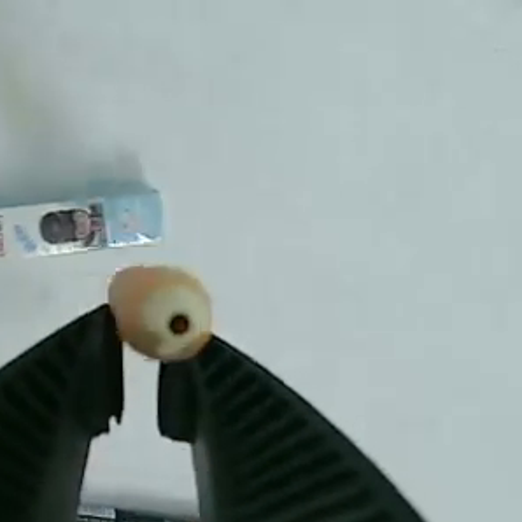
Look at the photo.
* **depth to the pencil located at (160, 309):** 127 mm
